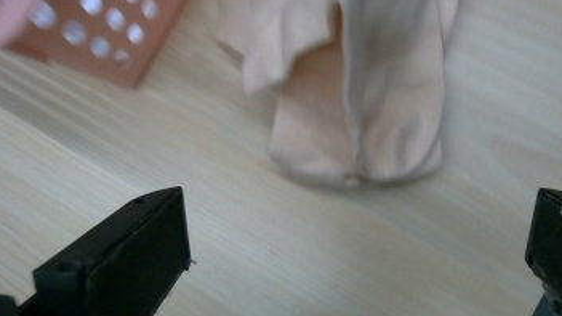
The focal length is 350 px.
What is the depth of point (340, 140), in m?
0.19
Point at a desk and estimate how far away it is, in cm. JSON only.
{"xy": [306, 289], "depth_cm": 18.5}
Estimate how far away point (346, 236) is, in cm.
18.4
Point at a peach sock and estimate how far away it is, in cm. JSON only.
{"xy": [362, 87], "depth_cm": 17.2}
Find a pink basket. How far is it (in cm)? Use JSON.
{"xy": [106, 28], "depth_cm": 16.0}
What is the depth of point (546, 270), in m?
0.08
